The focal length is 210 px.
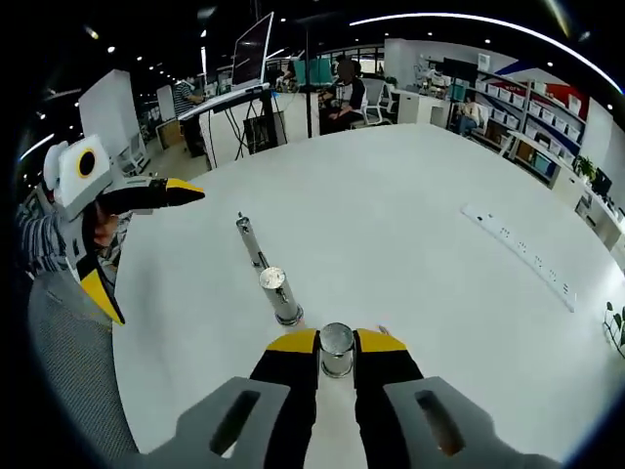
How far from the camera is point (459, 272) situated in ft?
0.689

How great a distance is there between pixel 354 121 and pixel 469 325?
2359mm

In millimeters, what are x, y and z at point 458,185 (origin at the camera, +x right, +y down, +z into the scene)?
(279, -113, 359)

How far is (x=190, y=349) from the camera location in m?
0.153

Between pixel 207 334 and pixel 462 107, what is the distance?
168.99 inches

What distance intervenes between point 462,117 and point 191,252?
4.103 m

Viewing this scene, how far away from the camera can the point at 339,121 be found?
79.12 inches

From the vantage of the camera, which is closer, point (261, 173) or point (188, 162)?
point (261, 173)

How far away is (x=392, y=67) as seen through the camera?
3807 millimetres

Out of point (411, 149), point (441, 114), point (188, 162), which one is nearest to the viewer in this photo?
point (411, 149)

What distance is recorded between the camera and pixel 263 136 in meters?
2.131

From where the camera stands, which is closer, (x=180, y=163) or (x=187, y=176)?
(x=187, y=176)

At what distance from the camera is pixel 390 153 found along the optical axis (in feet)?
1.504

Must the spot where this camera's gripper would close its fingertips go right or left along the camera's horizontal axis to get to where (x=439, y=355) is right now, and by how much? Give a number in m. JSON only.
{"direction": "right", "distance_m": 0.100}

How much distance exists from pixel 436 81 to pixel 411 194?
14.630 feet

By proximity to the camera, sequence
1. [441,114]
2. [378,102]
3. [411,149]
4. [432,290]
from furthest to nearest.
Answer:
[441,114], [378,102], [411,149], [432,290]

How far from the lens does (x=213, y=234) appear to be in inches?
10.66

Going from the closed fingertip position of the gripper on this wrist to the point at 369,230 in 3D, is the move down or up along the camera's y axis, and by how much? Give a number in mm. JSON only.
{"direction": "up", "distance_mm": 74}

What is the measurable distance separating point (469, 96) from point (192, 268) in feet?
14.805

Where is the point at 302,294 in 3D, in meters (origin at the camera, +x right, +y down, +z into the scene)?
(-0.023, 0.056, 0.203)

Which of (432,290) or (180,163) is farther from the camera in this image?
(180,163)

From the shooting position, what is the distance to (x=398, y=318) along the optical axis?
0.587ft

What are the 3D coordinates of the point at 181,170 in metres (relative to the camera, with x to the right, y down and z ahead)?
(-2.043, -0.974, 2.294)

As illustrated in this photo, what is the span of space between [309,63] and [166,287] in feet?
5.763

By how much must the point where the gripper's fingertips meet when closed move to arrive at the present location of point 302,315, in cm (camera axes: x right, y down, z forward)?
(-2.6, 1.0, 6.0)

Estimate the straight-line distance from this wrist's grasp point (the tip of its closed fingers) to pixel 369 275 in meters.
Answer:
0.104

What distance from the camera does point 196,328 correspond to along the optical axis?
0.558 feet
